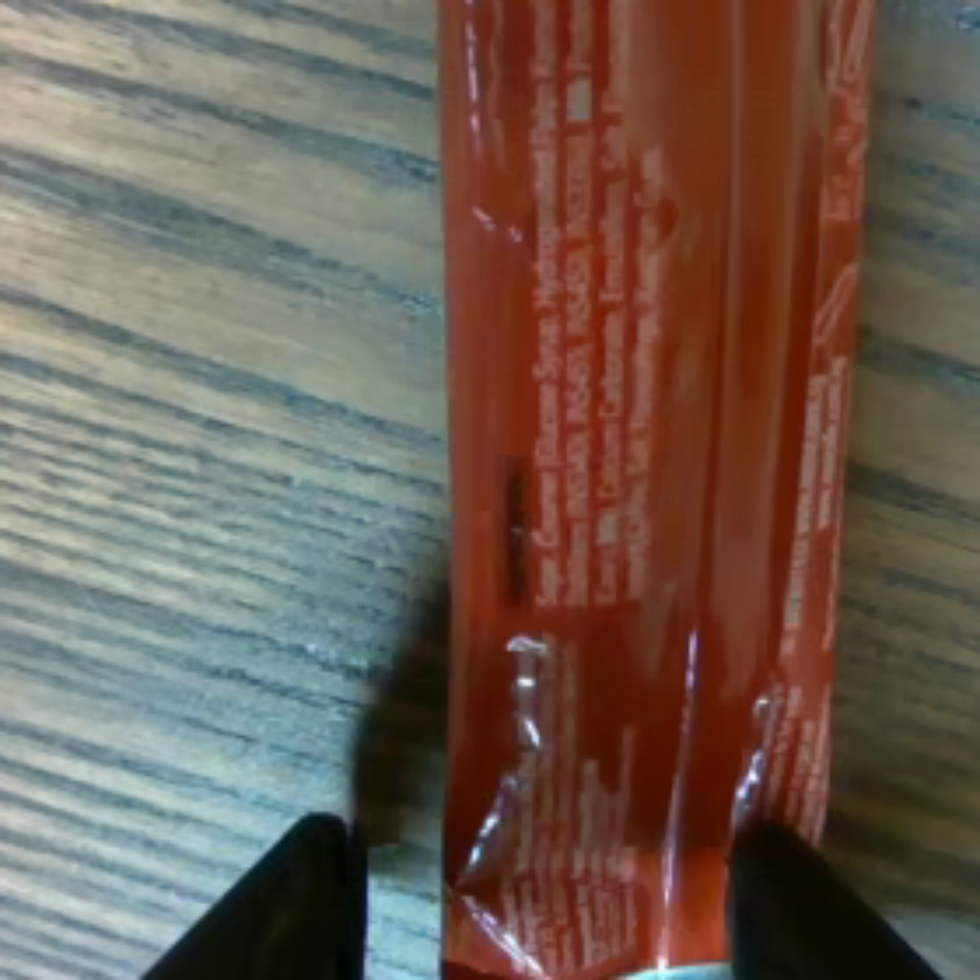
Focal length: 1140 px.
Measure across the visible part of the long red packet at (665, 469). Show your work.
True span ≈ 2.8 cm
Edge pixels: (453, 469), (841, 469)
Span in the image = 841 - 453 = 388 px
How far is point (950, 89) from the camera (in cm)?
7.6
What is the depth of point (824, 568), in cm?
8.5
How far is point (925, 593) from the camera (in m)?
0.09
